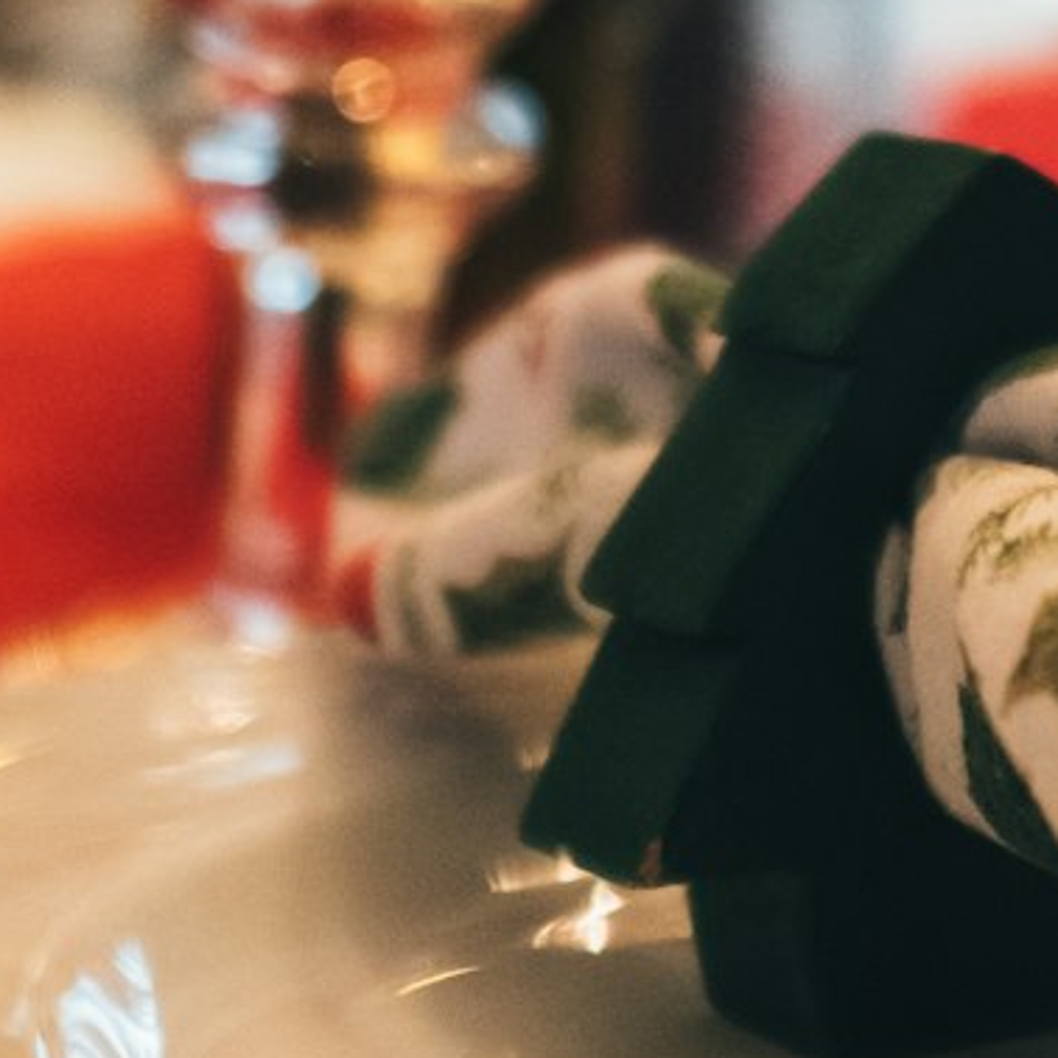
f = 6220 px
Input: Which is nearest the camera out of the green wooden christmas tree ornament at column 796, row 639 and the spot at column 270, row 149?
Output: green wooden christmas tree ornament at column 796, row 639
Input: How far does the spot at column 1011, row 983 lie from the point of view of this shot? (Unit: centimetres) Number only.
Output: 48.3
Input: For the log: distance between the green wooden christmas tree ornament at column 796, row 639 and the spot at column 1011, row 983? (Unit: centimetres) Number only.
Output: 3.3
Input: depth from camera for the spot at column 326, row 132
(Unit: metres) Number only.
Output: 0.657
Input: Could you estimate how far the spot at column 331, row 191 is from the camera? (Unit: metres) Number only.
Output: 0.654
